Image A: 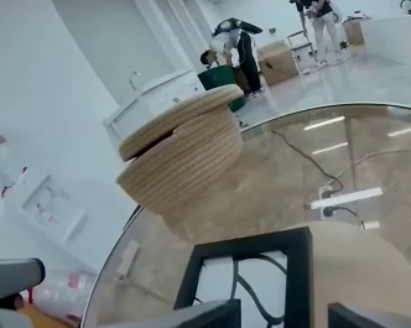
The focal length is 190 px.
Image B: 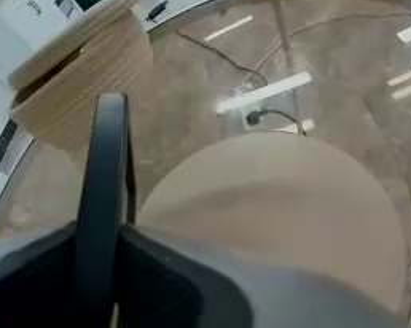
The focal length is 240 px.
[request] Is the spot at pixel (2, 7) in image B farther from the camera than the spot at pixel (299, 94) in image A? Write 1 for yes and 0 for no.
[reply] 0
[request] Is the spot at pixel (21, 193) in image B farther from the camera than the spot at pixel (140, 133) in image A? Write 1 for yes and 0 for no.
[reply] 1
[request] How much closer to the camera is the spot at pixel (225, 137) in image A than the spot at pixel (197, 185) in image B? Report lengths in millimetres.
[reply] 197
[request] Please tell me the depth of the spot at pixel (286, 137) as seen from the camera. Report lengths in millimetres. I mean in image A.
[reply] 353
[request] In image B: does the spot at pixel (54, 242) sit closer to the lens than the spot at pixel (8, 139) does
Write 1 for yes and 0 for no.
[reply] 1
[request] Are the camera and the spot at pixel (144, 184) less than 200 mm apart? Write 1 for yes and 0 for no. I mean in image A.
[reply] 0
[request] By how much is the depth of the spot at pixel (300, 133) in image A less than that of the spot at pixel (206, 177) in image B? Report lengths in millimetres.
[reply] 156
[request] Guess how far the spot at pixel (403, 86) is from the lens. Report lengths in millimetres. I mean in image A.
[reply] 1016
